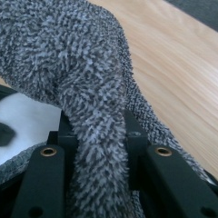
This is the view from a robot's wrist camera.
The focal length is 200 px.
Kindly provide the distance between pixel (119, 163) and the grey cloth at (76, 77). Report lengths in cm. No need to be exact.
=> Looks like 4 centimeters.
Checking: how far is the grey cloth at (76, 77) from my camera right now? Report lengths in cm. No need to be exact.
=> About 8 centimeters.
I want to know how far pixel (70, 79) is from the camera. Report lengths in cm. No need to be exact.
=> It's roughly 8 centimeters from the lens.
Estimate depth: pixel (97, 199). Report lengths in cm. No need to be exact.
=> Roughly 7 centimeters from the viewpoint.
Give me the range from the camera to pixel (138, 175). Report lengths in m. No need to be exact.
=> Close to 0.08 meters.
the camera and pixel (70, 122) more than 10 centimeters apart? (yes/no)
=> No.
